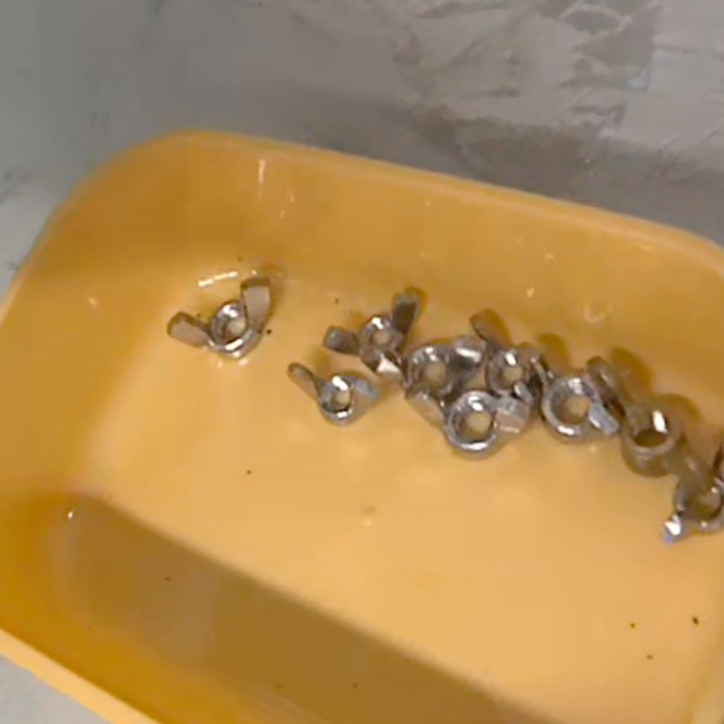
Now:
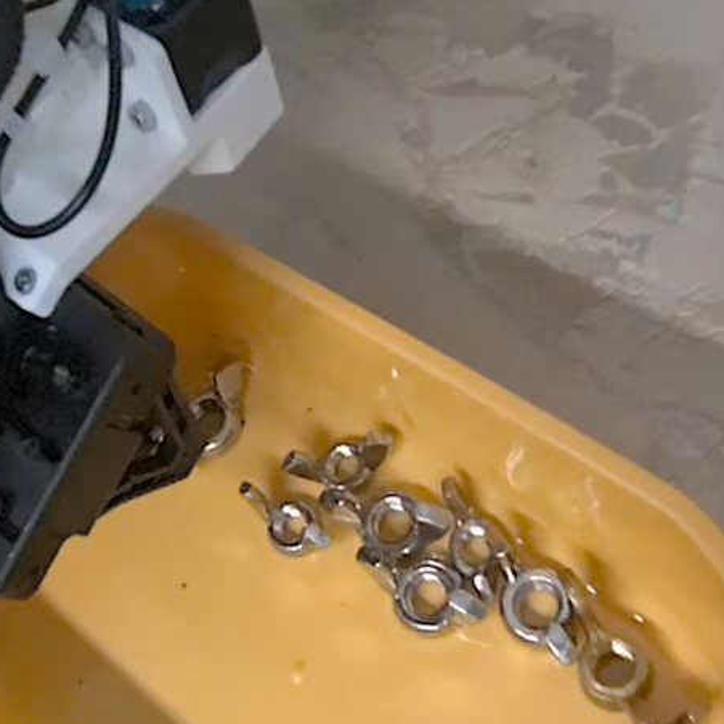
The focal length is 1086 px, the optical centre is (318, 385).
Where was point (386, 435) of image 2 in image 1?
[412, 297]
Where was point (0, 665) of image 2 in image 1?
[83, 574]
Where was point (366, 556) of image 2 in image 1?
[413, 402]
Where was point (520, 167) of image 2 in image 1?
[503, 66]
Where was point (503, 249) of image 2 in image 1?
[495, 137]
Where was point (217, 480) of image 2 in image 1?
[266, 376]
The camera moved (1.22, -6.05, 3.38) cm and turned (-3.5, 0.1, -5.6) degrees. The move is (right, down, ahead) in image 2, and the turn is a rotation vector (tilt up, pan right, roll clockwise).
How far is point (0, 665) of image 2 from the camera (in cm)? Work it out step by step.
Same point in image 1: (83, 574)
Lens distortion: small, but non-square pixels can throw off triangulation
Estimated depth ~ 35.3 cm
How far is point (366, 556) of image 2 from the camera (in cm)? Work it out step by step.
Same point in image 1: (413, 402)
Lens distortion: small, but non-square pixels can throw off triangulation
Estimated depth ~ 31.9 cm
